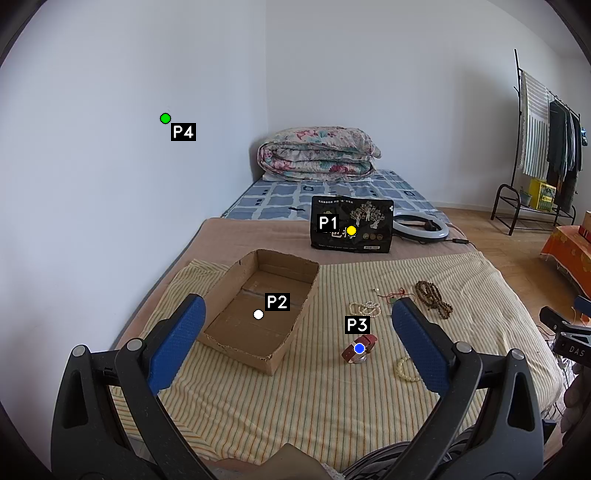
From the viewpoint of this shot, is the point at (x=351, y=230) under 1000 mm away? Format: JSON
{"answer": true}

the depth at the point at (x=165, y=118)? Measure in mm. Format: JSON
{"answer_mm": 501}

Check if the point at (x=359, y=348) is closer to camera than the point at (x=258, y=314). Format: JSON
{"answer": true}

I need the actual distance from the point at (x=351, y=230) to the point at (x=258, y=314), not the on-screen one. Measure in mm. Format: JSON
{"answer_mm": 347}

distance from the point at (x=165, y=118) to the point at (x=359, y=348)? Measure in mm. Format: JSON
{"answer_mm": 707}

